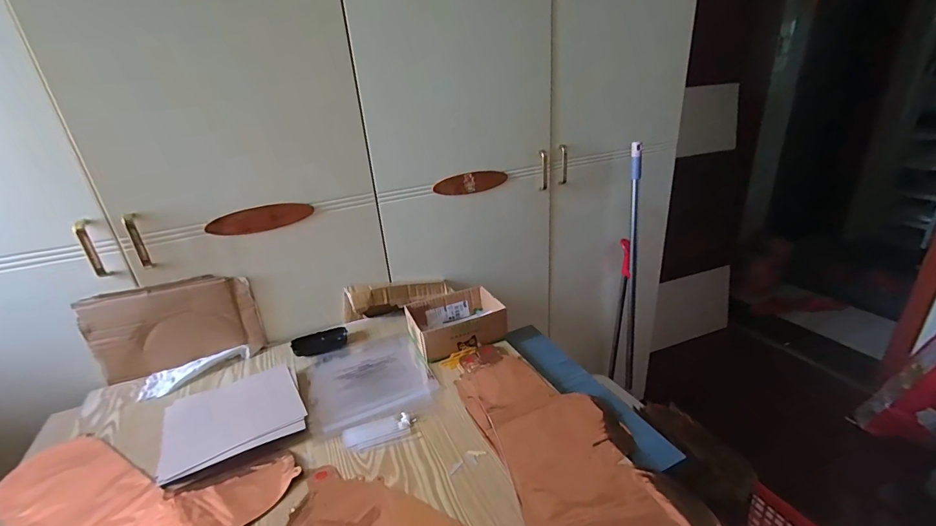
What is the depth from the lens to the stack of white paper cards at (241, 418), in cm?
64.0
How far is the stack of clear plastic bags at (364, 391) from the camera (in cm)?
74.3
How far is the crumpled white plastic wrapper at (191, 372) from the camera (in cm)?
77.0
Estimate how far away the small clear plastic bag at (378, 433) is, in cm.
61.0
